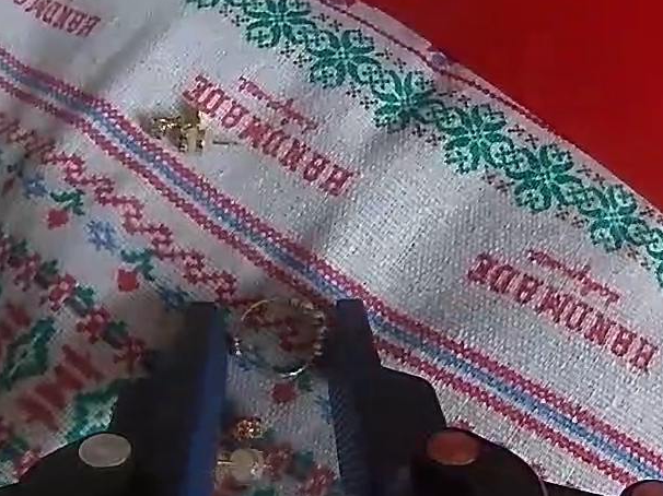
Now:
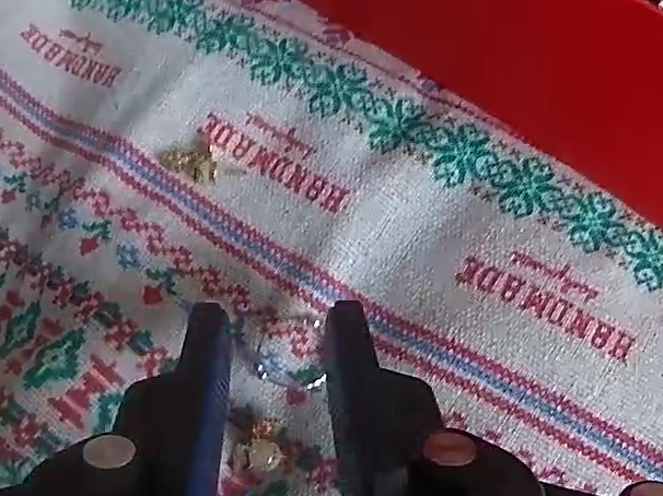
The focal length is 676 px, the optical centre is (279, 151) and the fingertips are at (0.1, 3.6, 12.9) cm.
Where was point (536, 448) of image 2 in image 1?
[549, 462]
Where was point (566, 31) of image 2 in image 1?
[612, 4]
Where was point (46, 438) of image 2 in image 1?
[11, 442]
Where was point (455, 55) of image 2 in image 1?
[477, 24]
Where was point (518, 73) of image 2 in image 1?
[546, 48]
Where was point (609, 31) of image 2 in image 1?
[662, 3]
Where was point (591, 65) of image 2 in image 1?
[634, 44]
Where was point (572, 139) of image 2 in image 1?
[597, 126]
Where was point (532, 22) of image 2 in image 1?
out of view
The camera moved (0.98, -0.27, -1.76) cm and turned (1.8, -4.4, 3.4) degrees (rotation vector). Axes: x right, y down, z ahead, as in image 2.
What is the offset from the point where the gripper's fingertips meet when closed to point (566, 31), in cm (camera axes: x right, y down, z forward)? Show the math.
In image 1: (612, 4)
Lens distortion: too large to triangulate
Estimated depth ≈ 11.9 cm
Right of the camera ≈ 5.5 cm
Down from the camera ≈ -2.3 cm
From the fingertips = (right, down, depth) - fingertips = (5.5, -2.3, 11.9) - (0.1, 3.6, 12.9) = (5.4, -5.9, -1.0) cm
Between the fingers? no
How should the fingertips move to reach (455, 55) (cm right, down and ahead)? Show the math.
In image 1: (477, 24)
Lens distortion: small
With the camera's turn undone = (477, 24) rotated by (-1.8, 4.4, -3.4) degrees = (526, 30)
Shift in x = 526 - 455 = 71 px
Pixels from centre = 526 - 279 = 247 px
Depth = (focal length * move right - pixels from centre * move ahead) / shift = (676 * 0.98 - 247 * (-1.76)) / 71 = (662.48 - (-434.72)) / 71 = 1097.2 / 71 = 15.5 cm
Right of the camera ≈ 4.2 cm
Down from the camera ≈ -2.3 cm
From the fingertips = (right, down, depth) - fingertips = (4.2, -2.3, 15.5) - (0.1, 3.6, 12.9) = (4.1, -5.9, 2.6) cm
Between the fingers? no
